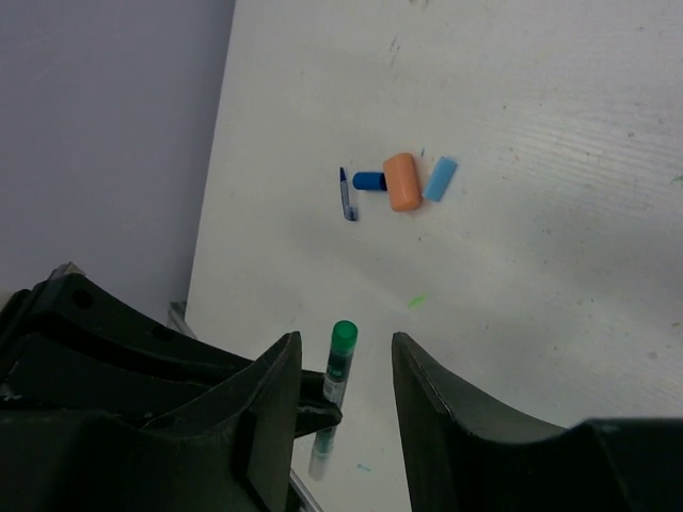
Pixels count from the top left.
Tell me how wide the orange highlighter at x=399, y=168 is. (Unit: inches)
0.9 in
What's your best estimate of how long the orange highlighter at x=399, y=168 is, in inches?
1.6 in
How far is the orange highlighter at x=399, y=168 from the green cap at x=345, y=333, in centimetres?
18.4 cm
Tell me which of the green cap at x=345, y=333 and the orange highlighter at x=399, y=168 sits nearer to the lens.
the green cap
